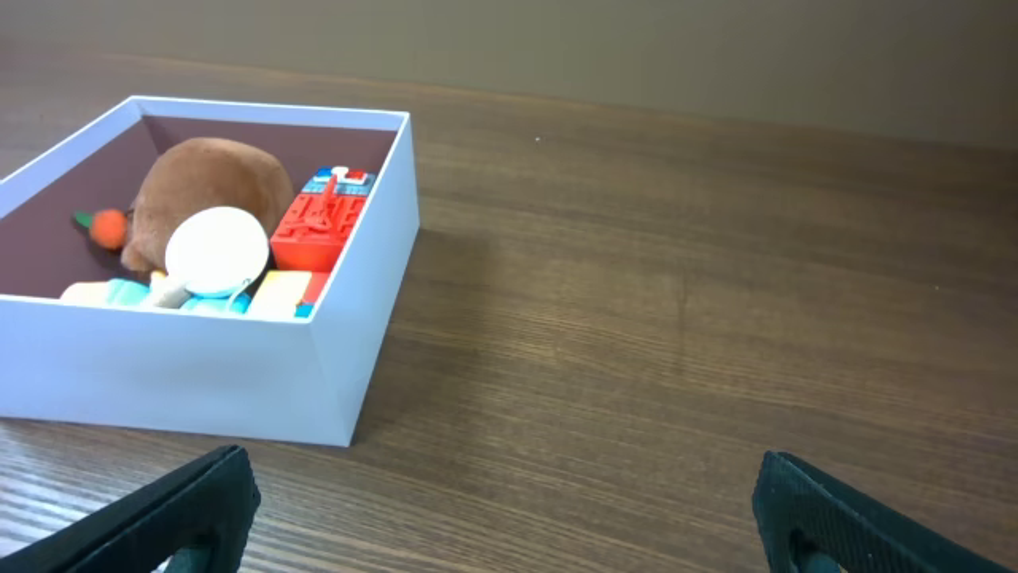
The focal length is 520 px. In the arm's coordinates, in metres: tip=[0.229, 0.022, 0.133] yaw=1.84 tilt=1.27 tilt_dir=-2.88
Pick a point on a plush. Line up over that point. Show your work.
Plush: pixel (209, 183)
Where the gripper would land: below the image
Gap right in the image ≈ -0.164 m
Gap up in the image ≈ 0.200 m
Image right, in the arm's axes = (cos(yaw), sin(yaw)) = (cos(1.84), sin(1.84)) = (-0.266, 0.964)
Image up, in the arm's axes = (-sin(yaw), cos(yaw)) = (-0.964, -0.266)
Move = gap right × image right + gap up × image up = -0.164 × (-0.266, 0.964) + 0.200 × (-0.964, -0.266) = (-0.149, -0.211) m
Goal = tip + move = (0.229, 0.022) + (-0.149, -0.211) = (0.080, -0.189) m
Length of the move = √((-0.149)² + (-0.211)²) = 0.258 m
Lined up to begin with (within 0.02 m)? 0.258 ≥ 0.02, so no
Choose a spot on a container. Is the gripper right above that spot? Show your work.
Container: pixel (209, 374)
Where the gripper would land: below the image
Gap right in the image ≈ -0.125 m
Gap up in the image ≈ 0.089 m
Image right, in the arm's axes = (cos(yaw), sin(yaw)) = (cos(1.84), sin(1.84)) = (-0.266, 0.964)
Image up, in the arm's axes = (-sin(yaw), cos(yaw)) = (-0.964, -0.266)
Move = gap right × image right + gap up × image up = -0.125 × (-0.266, 0.964) + 0.089 × (-0.964, -0.266) = (-0.053, -0.144) m
Goal = tip + move = (0.229, 0.022) + (-0.053, -0.144) = (0.176, -0.122) m
Length of the move = √((-0.053)² + (-0.144)²) = 0.153 m
Lined up (within 0.02 m)? 0.153 ≥ 0.02, so no
